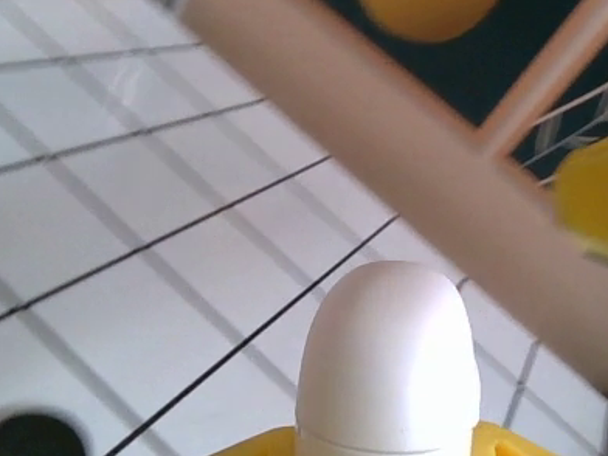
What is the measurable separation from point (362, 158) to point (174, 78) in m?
0.23

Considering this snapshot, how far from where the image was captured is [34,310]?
14.60 inches

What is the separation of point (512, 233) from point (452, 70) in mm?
193

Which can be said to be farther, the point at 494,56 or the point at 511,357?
the point at 494,56

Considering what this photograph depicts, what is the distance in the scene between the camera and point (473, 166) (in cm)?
67.5

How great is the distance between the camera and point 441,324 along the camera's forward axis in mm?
67

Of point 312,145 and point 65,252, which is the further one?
point 312,145

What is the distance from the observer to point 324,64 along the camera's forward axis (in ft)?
2.37

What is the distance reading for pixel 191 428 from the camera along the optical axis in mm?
364

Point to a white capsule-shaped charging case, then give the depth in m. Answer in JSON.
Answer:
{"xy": [385, 391], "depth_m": 0.063}

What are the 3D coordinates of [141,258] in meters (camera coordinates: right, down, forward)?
(-0.113, 0.021, 0.442)

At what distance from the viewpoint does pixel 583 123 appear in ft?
1.99

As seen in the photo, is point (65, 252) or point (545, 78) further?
point (545, 78)

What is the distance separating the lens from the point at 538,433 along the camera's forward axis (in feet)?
1.70

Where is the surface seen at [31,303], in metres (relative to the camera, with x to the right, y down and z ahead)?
(-0.160, 0.045, 0.377)

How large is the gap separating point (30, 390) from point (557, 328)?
560 millimetres

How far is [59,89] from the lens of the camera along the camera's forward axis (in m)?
0.53

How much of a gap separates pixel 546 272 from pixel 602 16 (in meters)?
0.28
